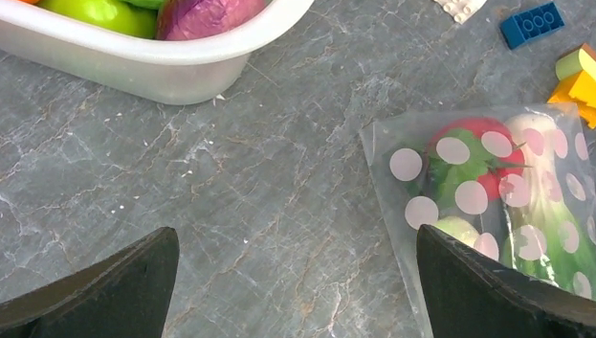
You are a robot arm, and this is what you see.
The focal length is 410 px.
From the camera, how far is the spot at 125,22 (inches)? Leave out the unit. 11.4
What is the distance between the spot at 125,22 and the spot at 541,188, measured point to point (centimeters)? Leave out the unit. 34.6
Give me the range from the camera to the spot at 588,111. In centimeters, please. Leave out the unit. 45.2
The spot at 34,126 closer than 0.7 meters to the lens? yep
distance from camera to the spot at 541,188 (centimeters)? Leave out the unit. 34.0
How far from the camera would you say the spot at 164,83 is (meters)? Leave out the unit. 0.287
